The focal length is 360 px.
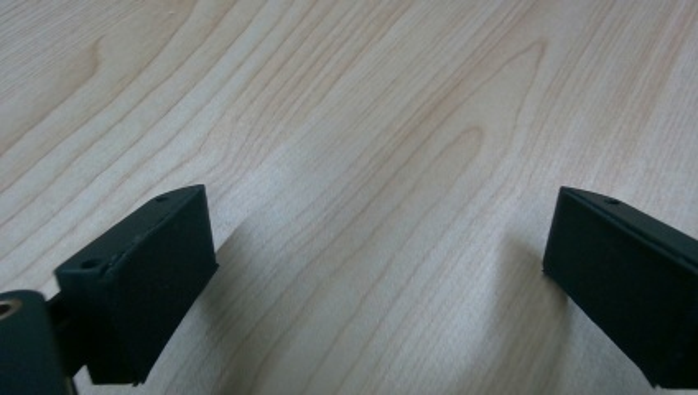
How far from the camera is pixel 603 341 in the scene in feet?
0.29

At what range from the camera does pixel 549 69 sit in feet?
0.41

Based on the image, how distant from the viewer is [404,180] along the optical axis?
108 millimetres

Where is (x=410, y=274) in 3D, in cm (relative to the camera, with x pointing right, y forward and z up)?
(1.7, 9.6, -2.0)

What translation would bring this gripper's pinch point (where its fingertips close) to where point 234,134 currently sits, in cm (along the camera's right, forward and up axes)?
(-4.6, 0.1, 2.8)

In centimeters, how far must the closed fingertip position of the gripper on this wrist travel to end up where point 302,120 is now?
4.1

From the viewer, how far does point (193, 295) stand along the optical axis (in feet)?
0.26

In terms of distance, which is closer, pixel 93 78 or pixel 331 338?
pixel 331 338

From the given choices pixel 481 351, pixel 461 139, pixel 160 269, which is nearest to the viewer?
pixel 160 269

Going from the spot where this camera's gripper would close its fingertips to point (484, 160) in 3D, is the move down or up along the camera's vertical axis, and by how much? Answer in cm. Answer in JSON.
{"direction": "up", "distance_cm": 1.9}

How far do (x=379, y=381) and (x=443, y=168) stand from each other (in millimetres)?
62

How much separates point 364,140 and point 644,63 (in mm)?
107

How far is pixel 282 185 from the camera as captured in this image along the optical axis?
0.11 meters

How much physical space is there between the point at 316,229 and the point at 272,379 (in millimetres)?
39

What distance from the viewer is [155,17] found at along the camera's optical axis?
5.40 inches

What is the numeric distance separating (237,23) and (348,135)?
66mm

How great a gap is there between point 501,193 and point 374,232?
40 mm

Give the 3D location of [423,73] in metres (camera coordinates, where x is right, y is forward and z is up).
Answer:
(0.026, 0.125, 0.044)

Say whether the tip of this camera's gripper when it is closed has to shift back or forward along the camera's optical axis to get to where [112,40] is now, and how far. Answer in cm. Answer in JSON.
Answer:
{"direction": "forward", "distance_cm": 1.9}

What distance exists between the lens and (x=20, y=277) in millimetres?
95

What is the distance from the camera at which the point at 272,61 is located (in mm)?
128

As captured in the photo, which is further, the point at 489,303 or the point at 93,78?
the point at 93,78

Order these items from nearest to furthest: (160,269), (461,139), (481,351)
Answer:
(160,269) < (481,351) < (461,139)

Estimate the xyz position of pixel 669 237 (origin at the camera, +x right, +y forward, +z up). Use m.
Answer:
(0.056, 0.062, -0.007)

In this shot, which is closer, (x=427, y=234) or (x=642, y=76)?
(x=427, y=234)

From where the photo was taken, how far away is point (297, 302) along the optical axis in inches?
3.65
